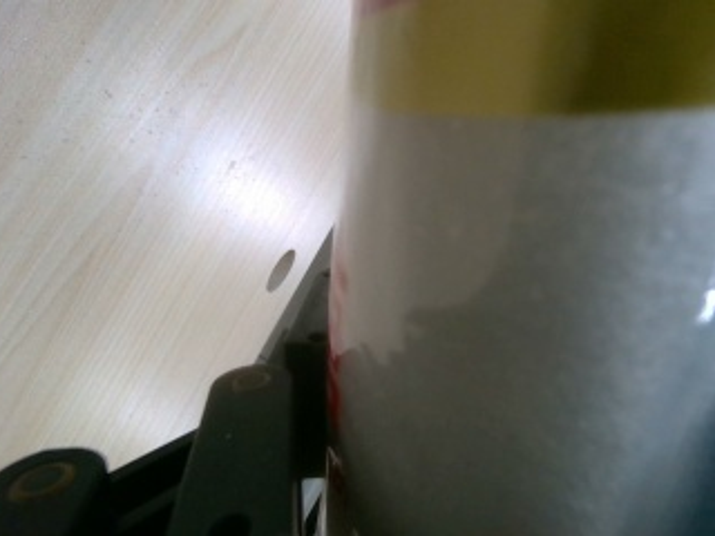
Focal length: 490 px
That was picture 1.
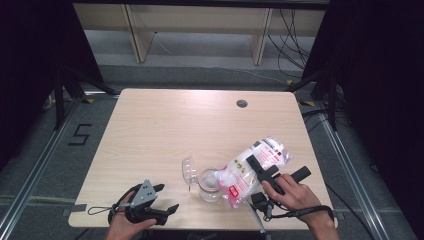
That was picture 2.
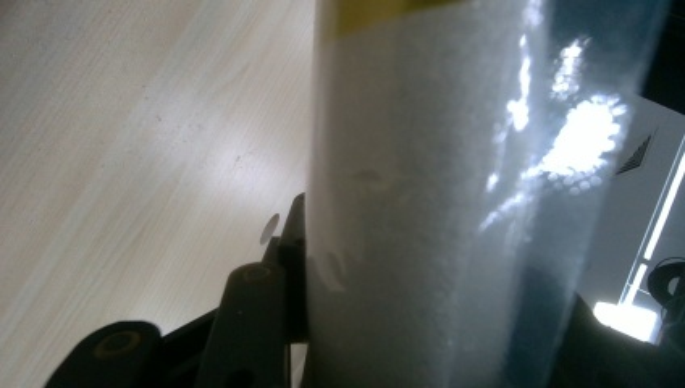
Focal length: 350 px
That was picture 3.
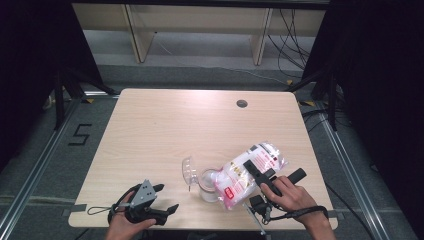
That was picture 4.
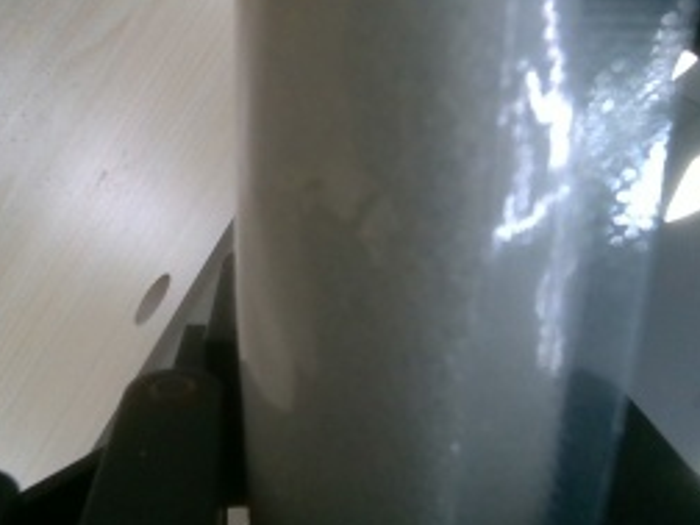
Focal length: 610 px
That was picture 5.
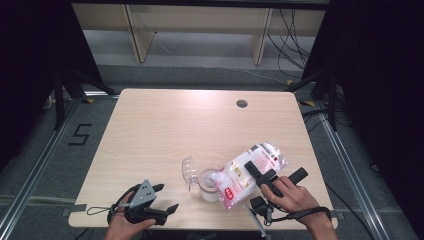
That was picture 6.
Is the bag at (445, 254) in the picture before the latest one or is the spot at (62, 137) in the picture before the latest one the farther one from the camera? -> The spot at (62, 137) in the picture before the latest one.
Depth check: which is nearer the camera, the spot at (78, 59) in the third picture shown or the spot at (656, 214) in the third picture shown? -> The spot at (78, 59) in the third picture shown sits closer.
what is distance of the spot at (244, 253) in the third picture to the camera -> Its depth is about 12.9 inches.
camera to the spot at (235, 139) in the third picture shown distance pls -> 9.6 inches or so.
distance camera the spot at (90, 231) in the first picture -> Roughly 7.9 inches from the viewpoint.
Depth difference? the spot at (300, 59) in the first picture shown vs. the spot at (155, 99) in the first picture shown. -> About 2.8 inches further away.
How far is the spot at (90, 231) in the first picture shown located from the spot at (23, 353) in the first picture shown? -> Roughly 2.1 inches in a straight line.
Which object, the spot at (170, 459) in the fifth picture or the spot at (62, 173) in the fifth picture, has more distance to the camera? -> The farther one is the spot at (62, 173) in the fifth picture.
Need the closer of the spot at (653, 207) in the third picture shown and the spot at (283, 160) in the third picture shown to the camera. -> The spot at (283, 160) in the third picture shown, by the look of it.
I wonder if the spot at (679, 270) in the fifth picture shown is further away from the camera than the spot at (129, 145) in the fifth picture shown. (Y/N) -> Y.
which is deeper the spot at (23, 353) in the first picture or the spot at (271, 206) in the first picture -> That's the spot at (271, 206) in the first picture.
